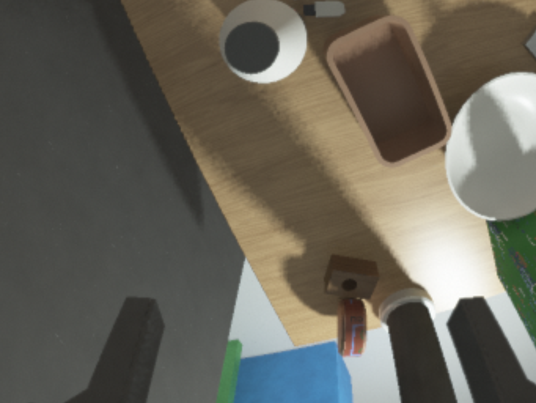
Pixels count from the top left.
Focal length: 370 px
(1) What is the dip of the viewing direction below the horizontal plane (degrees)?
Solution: 60°.
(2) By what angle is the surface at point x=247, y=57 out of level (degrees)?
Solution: 0°.
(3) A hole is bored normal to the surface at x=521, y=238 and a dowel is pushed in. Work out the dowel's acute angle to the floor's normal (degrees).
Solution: 90°.
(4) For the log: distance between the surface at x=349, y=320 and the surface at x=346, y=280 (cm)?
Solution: 6 centimeters.
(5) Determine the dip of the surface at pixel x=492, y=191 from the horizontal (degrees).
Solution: 39°.
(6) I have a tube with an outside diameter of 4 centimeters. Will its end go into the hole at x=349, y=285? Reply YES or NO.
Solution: NO.
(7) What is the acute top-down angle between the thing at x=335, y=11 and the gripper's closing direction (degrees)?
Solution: 6°.
